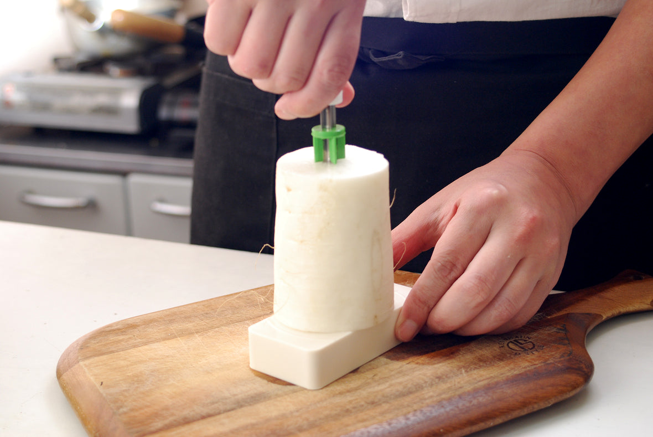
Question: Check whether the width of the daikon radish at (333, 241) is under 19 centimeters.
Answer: yes

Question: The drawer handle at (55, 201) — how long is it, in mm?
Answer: I'd guess 103 millimeters.

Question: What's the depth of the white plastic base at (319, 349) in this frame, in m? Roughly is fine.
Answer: Depth: 0.62 meters.

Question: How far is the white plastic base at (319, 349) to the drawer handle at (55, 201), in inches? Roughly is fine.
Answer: Approximately 32 inches.

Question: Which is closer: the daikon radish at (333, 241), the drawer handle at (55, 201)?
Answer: That's the daikon radish.

